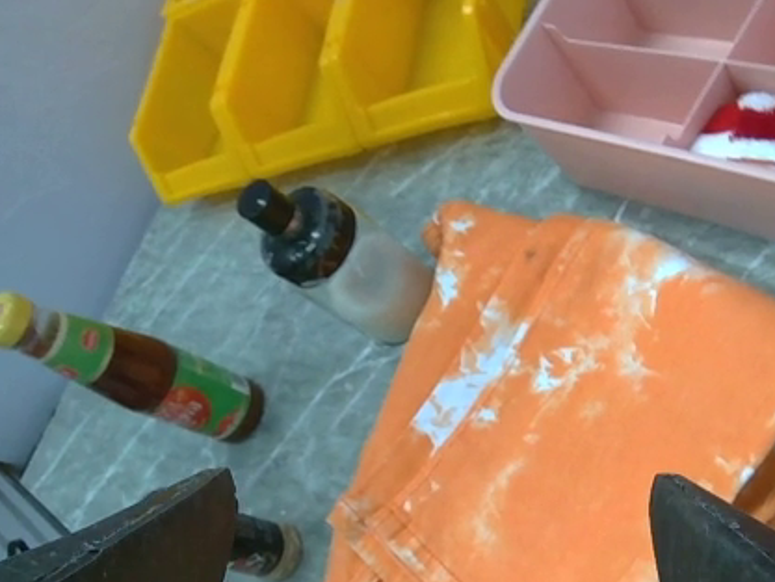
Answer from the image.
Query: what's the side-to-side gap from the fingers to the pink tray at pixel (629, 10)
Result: Right: 10.6 cm.
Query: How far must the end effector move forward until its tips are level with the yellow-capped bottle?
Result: 23.5 cm.
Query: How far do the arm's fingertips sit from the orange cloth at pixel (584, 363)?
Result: 25.2 cm.
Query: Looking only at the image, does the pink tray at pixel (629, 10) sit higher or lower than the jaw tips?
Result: Higher.
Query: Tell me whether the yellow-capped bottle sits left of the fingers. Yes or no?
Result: Yes.
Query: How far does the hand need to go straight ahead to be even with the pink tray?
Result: 39.8 cm.
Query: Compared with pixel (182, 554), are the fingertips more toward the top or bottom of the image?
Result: Top.
